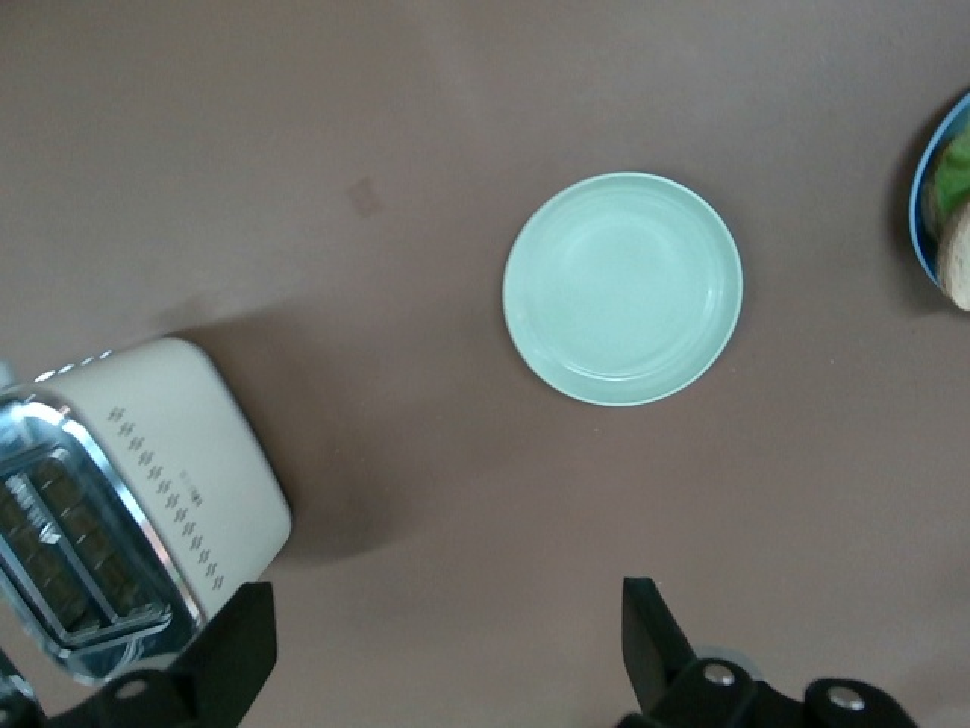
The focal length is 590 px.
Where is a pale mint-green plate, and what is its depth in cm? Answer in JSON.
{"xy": [625, 284], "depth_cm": 51.3}
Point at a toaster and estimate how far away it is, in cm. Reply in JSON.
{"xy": [143, 504], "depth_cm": 43.7}
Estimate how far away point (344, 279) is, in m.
0.547
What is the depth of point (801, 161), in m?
0.474
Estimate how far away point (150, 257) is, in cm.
56.1
